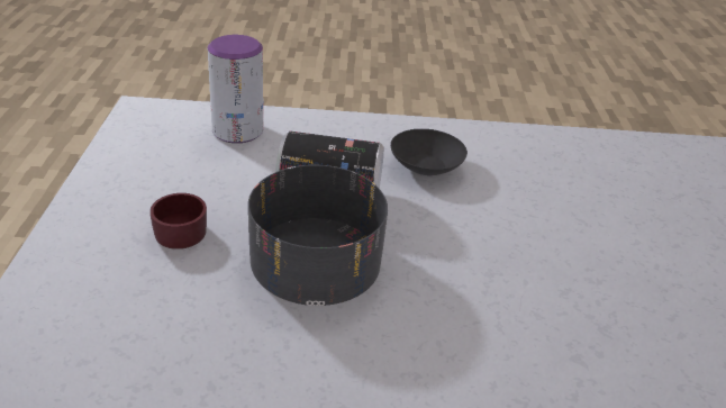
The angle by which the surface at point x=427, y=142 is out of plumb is 46 degrees.
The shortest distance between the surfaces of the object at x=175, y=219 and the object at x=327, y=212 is 51 mm.
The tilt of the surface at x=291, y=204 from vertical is 1 degree.
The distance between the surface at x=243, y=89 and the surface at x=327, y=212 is 195 mm.
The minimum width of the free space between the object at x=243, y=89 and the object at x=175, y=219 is 152 mm.
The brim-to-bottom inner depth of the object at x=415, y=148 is 24 mm.
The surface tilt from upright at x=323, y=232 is 90 degrees.
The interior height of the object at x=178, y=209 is 24 mm.
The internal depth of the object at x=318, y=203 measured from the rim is 67 mm.
